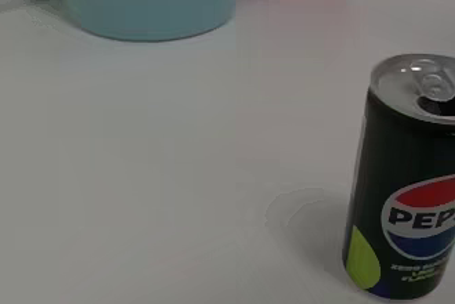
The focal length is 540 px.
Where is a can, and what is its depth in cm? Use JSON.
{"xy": [425, 177], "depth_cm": 21.0}
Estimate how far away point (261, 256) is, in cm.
27.9
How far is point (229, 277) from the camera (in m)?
0.27
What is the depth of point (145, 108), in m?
0.38
